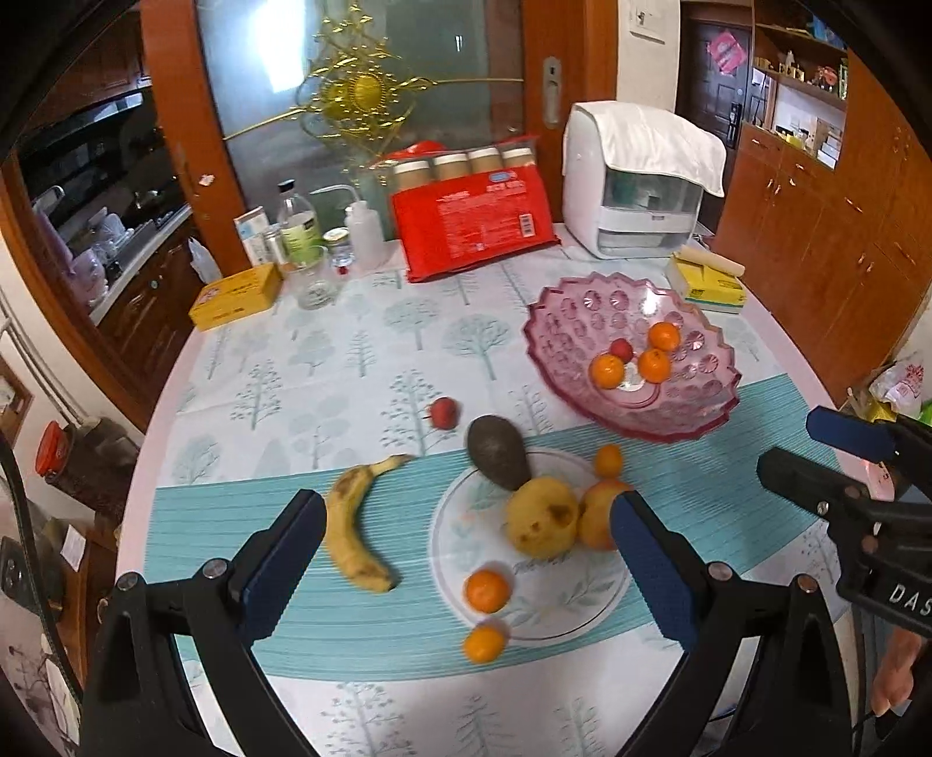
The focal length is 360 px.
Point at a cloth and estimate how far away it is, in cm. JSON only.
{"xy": [642, 137], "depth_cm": 41.0}
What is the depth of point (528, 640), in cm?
25.9
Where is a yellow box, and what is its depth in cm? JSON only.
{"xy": [247, 293], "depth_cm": 55.1}
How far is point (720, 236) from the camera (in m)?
1.749
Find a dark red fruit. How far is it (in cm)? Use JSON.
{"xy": [444, 411], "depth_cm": 38.5}
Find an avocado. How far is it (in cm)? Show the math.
Position in the image: (493, 440)
Edge pixels: (477, 468), (521, 434)
Span in the image = sqrt((521 - 477)^2 + (468 - 434)^2) = 56 px
Real span: about 5.3 cm
Depth = focal length * real span / span in the image = 360 * 5.3 / 56 = 34.1 cm
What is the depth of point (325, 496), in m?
0.358
